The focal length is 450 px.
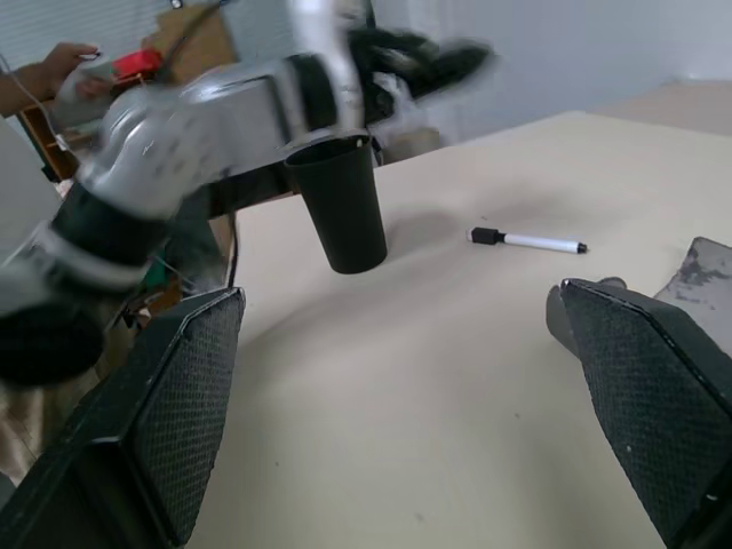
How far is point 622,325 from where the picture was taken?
0.079m

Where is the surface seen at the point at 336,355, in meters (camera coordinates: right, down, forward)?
(-0.019, 0.058, 0.337)

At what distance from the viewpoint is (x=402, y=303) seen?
0.375 meters

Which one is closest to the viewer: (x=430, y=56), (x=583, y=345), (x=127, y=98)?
(x=583, y=345)

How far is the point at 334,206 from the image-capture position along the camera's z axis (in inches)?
15.67

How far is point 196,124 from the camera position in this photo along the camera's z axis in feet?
0.866

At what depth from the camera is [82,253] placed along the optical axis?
0.270m

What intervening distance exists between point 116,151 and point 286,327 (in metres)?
0.192

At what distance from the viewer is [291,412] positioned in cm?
29.8

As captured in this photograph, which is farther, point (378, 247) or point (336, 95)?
point (378, 247)

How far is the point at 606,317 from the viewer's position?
0.275ft

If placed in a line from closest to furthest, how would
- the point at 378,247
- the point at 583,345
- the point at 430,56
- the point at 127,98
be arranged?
the point at 583,345, the point at 127,98, the point at 430,56, the point at 378,247

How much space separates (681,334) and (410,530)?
6.98 inches

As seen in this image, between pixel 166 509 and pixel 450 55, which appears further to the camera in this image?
pixel 450 55

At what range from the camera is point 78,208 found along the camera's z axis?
26.3 cm

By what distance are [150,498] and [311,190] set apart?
0.346 metres

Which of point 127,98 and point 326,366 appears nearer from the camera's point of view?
point 127,98

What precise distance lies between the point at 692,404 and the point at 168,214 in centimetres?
28.7

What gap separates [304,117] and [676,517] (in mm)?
285

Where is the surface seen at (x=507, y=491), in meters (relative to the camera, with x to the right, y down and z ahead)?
(0.066, 0.098, 0.208)

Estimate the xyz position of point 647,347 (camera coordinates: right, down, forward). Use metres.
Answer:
(0.045, 0.011, 0.072)

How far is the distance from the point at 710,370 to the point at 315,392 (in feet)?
0.876

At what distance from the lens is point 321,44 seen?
0.989ft
